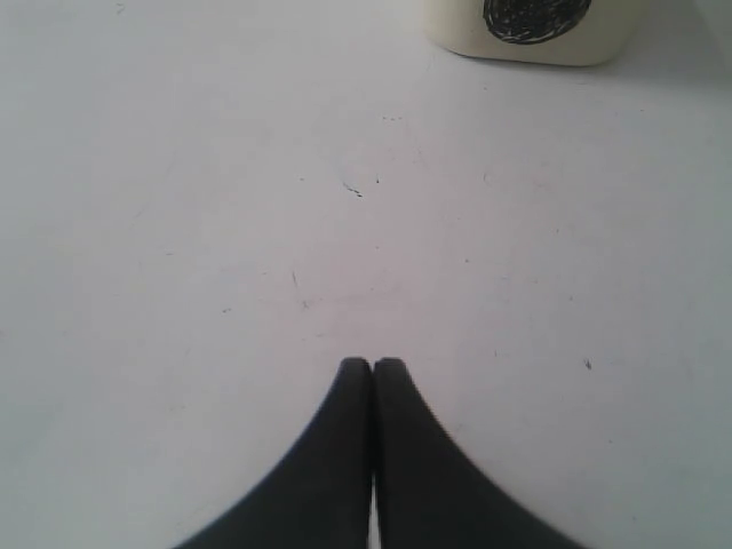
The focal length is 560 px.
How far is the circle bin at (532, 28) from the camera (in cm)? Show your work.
True span: about 14.0 cm
Edges: (427, 32), (631, 32)
Span in pixels = 631 - 427 = 204 px
Depth = focal length * true span / span in pixels = 560 * 14.0 / 204 = 38.4 cm
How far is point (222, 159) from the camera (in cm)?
32.3
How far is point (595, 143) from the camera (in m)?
0.35
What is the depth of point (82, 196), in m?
0.30
